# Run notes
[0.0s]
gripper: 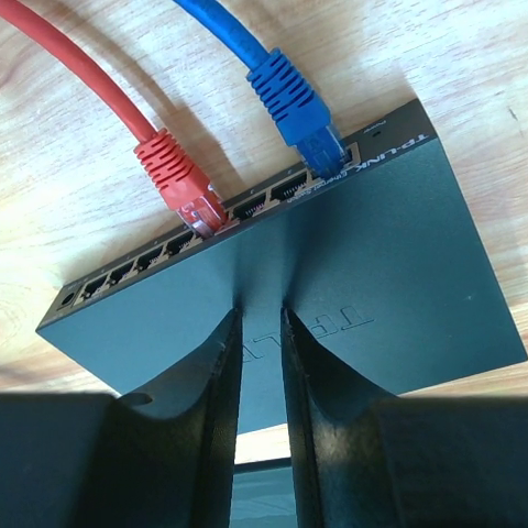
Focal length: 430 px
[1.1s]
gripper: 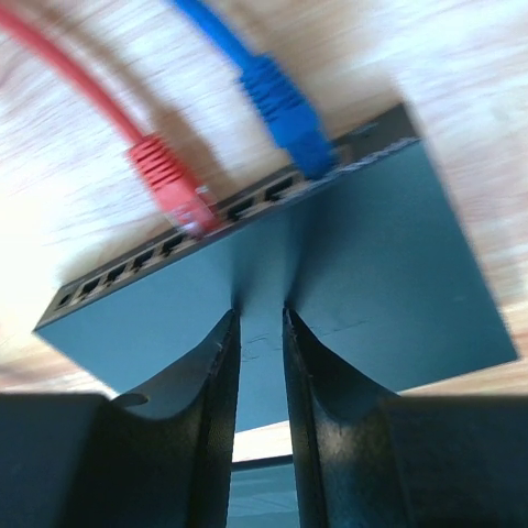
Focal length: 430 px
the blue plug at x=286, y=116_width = 1.2 cm
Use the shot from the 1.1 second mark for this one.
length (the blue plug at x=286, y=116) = 3.4 cm
